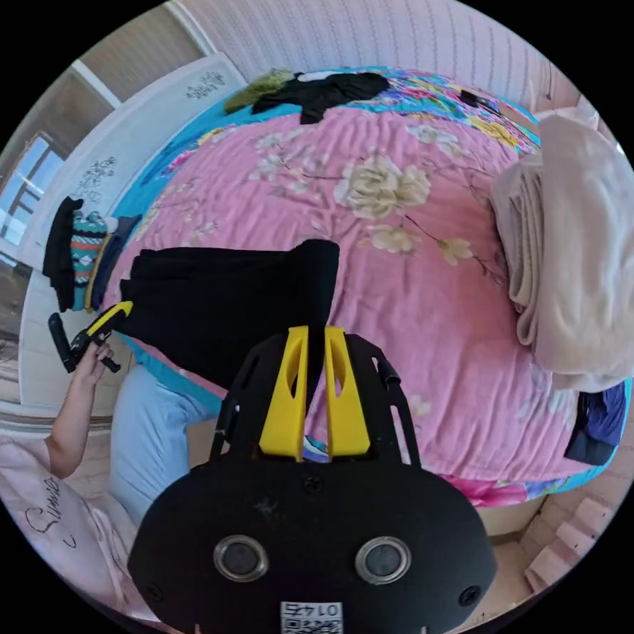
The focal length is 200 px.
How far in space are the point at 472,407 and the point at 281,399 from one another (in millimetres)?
215

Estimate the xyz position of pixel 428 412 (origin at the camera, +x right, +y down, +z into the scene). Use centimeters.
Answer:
(11.8, 9.8, 17.3)

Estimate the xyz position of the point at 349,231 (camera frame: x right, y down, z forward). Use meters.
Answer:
(0.043, -0.113, 0.250)

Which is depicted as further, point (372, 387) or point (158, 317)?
point (158, 317)

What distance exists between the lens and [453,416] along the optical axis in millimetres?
166

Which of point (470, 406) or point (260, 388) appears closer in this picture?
point (260, 388)

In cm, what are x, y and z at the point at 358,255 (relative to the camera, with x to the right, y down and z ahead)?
(5.1, -7.6, 23.6)

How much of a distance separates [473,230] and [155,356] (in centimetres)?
55.9

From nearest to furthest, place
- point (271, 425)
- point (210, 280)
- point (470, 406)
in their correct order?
point (271, 425), point (470, 406), point (210, 280)

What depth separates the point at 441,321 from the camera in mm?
194

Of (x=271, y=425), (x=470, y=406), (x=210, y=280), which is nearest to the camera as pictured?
(x=271, y=425)

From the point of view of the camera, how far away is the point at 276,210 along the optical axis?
0.29 meters

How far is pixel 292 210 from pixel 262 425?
1.001 feet

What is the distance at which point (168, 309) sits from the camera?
0.27 m

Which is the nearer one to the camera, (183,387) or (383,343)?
(383,343)

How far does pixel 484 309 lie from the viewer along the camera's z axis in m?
0.18

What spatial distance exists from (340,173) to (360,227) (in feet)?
0.45

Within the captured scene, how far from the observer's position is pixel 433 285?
8.08 inches

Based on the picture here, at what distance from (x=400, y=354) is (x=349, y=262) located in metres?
0.12

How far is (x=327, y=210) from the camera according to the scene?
0.27m

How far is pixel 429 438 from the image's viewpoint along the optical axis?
0.17 metres

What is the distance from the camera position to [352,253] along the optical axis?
0.783ft

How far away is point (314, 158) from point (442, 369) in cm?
40.9
